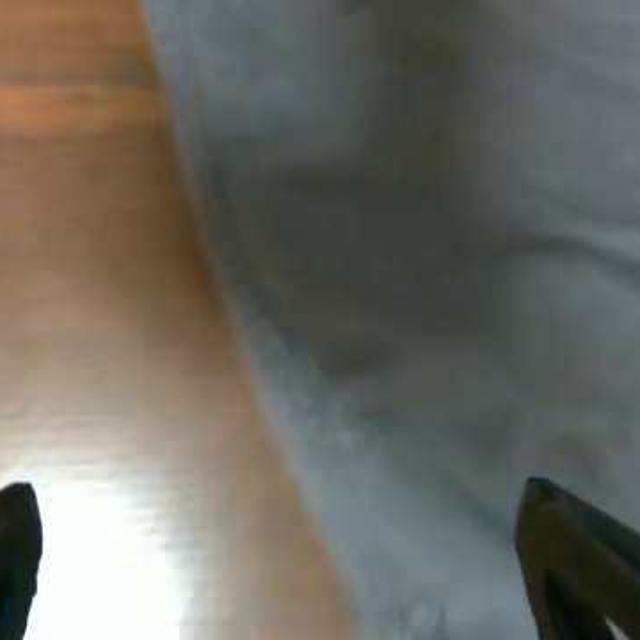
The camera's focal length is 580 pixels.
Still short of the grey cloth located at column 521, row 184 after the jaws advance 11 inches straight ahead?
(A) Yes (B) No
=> B
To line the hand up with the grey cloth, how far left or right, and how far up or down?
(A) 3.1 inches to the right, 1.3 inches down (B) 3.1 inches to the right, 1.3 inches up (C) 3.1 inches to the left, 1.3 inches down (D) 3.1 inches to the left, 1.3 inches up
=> B
